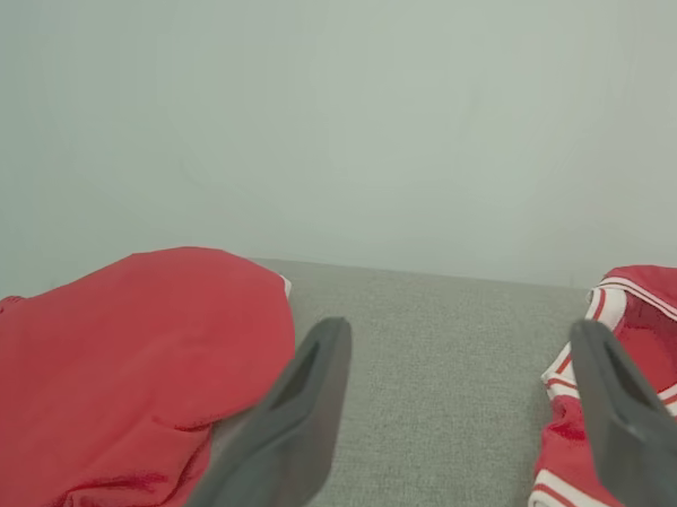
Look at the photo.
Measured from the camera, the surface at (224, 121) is sixty-five centimetres away.
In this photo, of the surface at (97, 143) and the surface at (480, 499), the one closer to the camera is the surface at (480, 499).
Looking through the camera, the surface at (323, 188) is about sixty-five centimetres away.
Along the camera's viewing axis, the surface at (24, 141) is seventy centimetres out.
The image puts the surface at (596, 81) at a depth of fifty-five centimetres.
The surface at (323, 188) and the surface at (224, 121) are thirteen centimetres apart.
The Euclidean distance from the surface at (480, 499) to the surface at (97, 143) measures sixty centimetres.
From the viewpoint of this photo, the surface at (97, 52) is sixty-five centimetres away.
